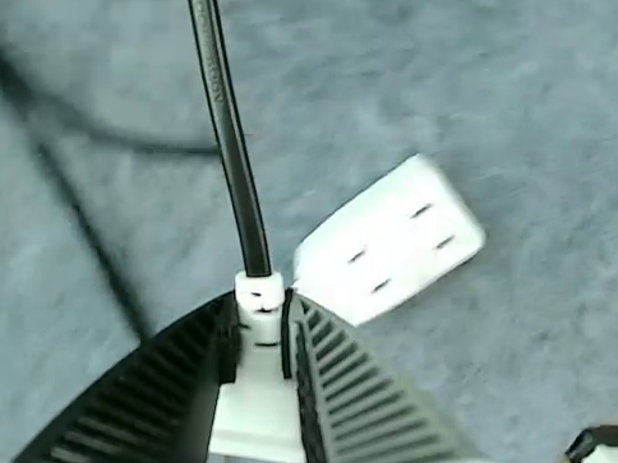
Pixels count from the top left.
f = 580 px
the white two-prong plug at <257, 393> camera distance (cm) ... 13.7
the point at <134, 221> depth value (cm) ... 17.1
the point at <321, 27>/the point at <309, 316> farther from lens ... point at <321, 27>
